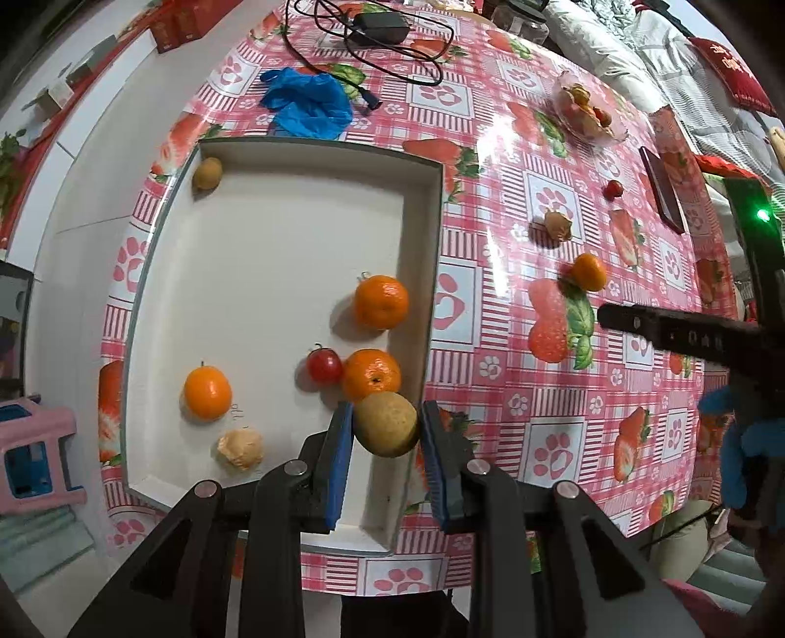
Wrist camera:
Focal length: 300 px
Operator: Measured from the camera's view, what's the offset of the mandarins at (x=381, y=302) from the yellow-brown fruit at (x=386, y=425) in left/right, up/down and forward/back? Roughly is fine.
Robot: Left by 0.00 m, up by 0.05 m and forward by 0.08 m
Operator: Does the width of the mandarins fall short of 0.07 m?
Robot: Yes
